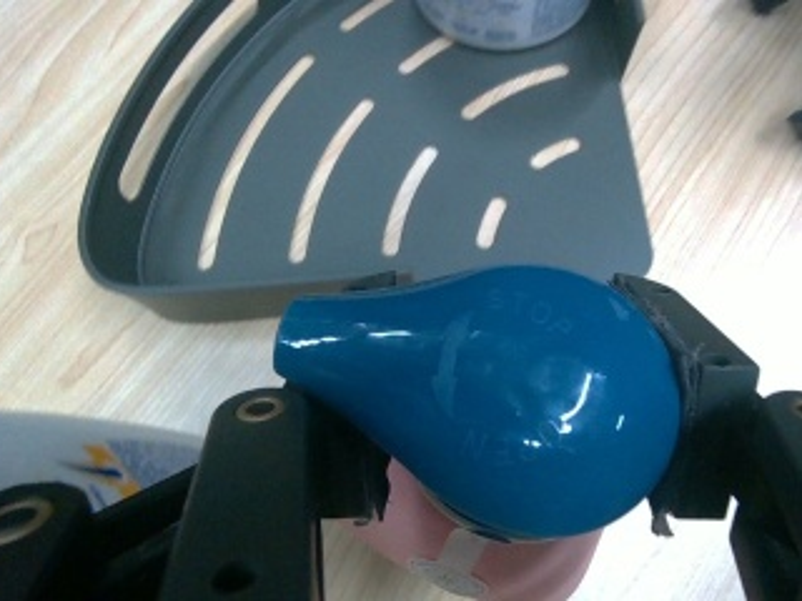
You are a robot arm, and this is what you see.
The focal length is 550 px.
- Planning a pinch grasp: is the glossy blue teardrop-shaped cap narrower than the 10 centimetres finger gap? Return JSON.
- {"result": true}
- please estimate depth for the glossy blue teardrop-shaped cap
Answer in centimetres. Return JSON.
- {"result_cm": 7.4}
